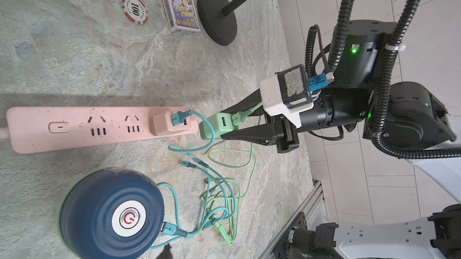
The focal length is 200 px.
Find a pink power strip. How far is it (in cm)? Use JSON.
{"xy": [43, 128], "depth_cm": 20.7}
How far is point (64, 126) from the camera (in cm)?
21.9
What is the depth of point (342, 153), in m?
0.760
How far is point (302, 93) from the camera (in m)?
0.197
